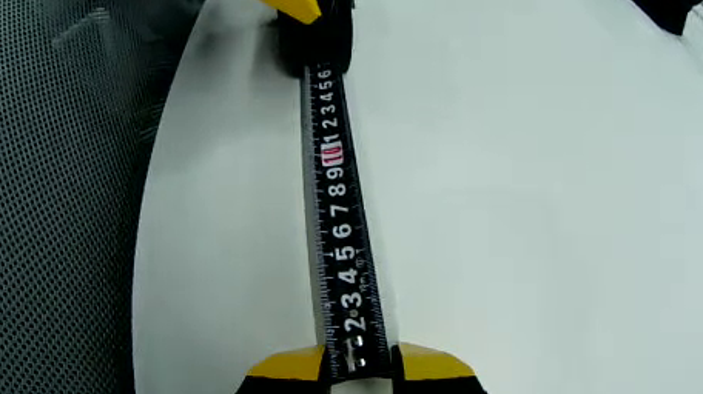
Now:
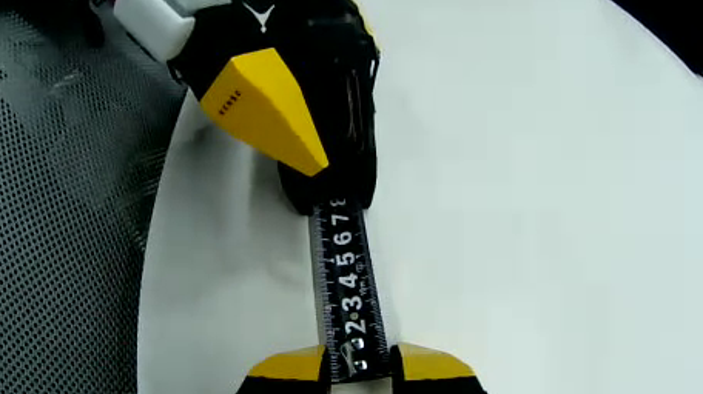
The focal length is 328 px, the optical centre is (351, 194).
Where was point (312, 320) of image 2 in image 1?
[304, 150]
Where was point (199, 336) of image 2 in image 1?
[208, 171]
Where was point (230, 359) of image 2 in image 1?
[233, 185]
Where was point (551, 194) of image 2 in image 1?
[502, 78]
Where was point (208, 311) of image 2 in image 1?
[218, 152]
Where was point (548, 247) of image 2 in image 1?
[498, 111]
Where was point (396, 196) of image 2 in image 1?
[374, 70]
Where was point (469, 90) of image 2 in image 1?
[438, 8]
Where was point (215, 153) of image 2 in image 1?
[228, 48]
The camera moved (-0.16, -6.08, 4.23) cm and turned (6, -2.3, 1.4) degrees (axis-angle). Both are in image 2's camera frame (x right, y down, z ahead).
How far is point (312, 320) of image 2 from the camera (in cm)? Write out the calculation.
Match in image 1: (304, 150)
Lens distortion: too large to triangulate
Estimated depth ≈ 13.6 cm
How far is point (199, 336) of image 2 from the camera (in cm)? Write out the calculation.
Match in image 1: (208, 171)
Lens distortion: too large to triangulate
Estimated depth ≈ 13.4 cm
